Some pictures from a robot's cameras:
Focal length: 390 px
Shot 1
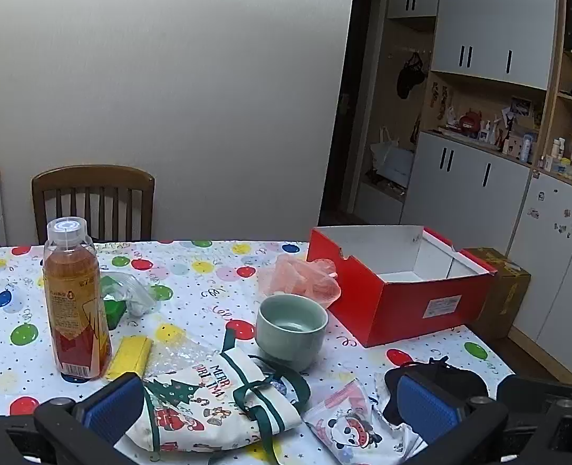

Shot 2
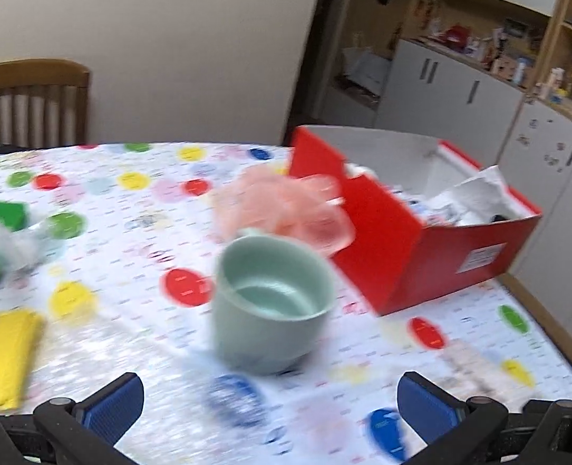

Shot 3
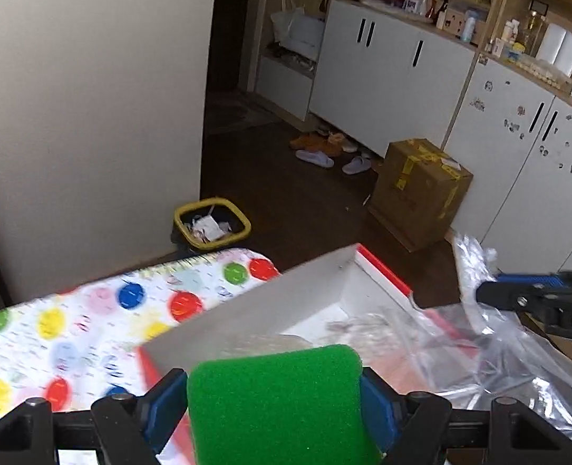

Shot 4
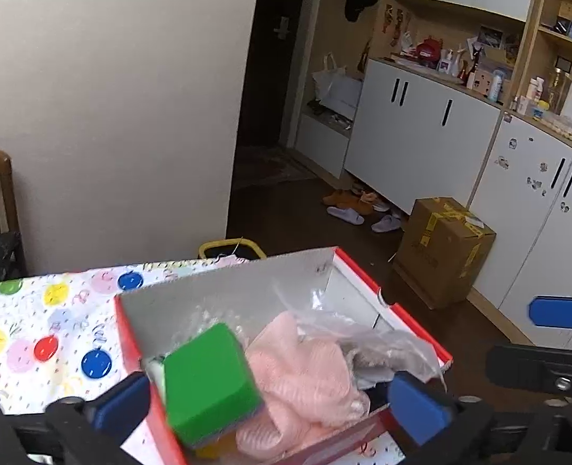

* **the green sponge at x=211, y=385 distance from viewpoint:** 0.27 metres
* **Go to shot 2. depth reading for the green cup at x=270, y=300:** 0.32 metres
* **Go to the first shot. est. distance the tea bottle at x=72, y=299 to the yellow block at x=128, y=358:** 0.11 metres
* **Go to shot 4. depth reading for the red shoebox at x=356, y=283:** 0.47 metres
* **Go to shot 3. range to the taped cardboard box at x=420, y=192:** 1.74 metres
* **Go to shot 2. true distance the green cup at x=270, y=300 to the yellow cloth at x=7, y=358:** 0.21 metres
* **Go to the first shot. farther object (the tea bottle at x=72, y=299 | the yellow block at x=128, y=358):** the yellow block
